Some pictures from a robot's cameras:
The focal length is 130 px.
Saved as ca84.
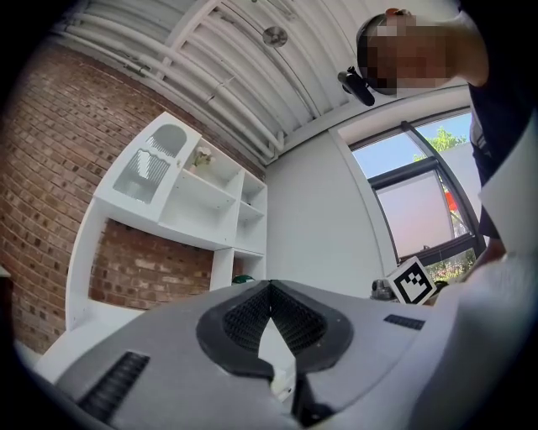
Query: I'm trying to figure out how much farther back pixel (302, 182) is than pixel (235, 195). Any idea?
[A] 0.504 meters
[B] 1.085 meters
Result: A
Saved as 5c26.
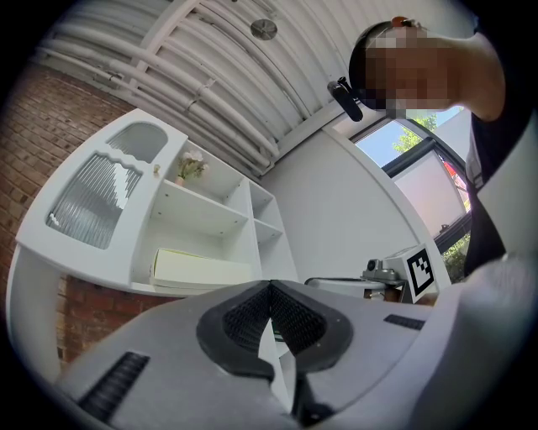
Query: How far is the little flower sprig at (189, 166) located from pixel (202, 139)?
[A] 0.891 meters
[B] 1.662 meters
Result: A
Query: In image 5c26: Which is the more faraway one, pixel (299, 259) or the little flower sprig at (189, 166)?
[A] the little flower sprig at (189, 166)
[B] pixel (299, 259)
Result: B
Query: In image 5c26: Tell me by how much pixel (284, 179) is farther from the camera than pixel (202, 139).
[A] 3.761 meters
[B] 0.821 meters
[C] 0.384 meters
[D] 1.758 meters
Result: C
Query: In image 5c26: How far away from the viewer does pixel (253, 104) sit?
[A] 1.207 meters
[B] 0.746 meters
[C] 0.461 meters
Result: A
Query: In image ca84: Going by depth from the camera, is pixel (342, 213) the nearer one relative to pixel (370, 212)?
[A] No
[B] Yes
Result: A
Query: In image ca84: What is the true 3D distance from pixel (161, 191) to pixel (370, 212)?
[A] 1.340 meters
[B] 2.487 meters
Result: A
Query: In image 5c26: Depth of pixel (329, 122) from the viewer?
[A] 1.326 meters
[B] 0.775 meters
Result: A
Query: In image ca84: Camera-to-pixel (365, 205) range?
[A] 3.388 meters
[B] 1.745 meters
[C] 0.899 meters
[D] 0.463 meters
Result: C
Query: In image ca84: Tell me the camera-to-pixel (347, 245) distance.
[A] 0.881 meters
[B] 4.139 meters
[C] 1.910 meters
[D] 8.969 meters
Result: A
